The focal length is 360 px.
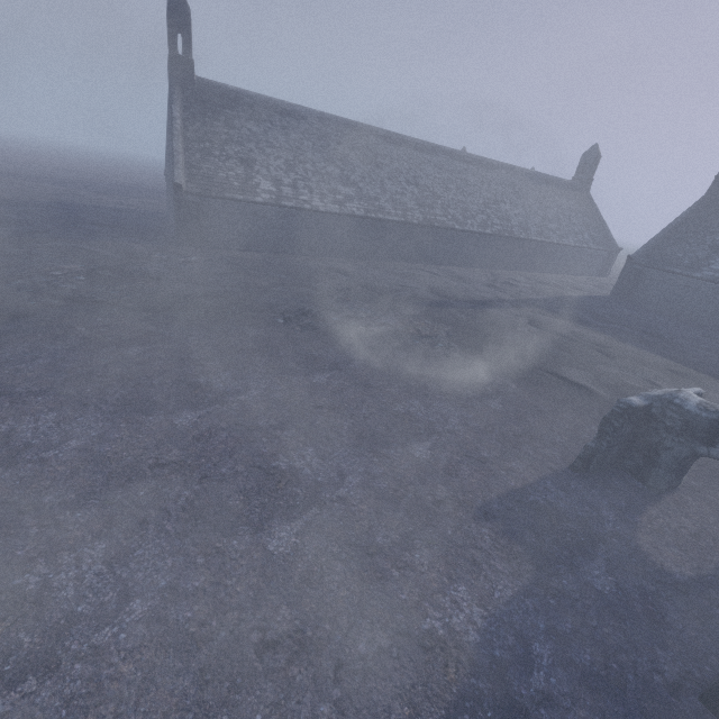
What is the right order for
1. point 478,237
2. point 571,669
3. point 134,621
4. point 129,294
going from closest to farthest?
point 134,621
point 571,669
point 129,294
point 478,237

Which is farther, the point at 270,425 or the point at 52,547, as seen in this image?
the point at 270,425

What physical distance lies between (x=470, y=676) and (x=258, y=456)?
14.0 feet

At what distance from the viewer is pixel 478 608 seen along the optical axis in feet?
15.2

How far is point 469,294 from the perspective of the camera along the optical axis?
2112 cm

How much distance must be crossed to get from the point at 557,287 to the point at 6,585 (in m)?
33.1

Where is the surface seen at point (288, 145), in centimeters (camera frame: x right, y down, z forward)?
(-474, -1422, 2389)

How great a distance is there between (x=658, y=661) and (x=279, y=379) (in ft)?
26.1

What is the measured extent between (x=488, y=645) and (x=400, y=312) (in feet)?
41.5

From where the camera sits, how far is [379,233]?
2600cm

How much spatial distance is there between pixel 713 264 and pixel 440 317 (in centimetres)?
2245

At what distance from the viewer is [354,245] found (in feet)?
83.9

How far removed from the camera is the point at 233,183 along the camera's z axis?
68.8 ft

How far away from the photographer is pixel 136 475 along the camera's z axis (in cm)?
563

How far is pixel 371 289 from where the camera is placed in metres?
18.6

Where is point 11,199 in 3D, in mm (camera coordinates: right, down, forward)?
(-23968, -11035, 24781)

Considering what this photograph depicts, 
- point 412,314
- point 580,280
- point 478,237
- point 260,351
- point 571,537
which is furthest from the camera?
point 580,280

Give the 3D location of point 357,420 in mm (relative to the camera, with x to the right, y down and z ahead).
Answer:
(-37, 1349, 7918)

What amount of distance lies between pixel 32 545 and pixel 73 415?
2811 millimetres

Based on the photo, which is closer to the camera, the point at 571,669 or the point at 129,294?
the point at 571,669

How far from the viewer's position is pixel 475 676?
13.0 ft

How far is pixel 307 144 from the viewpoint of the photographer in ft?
81.0

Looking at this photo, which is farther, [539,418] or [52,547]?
[539,418]
